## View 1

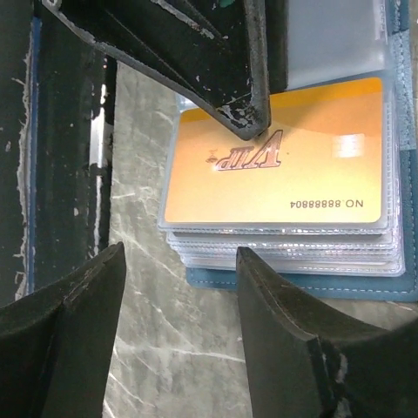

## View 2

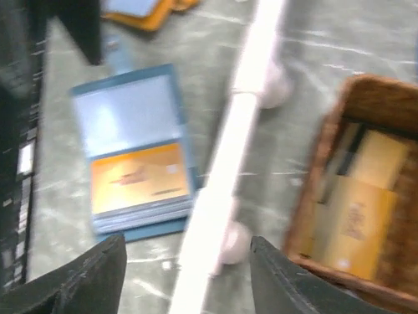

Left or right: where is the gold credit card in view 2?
left
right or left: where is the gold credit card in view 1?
right
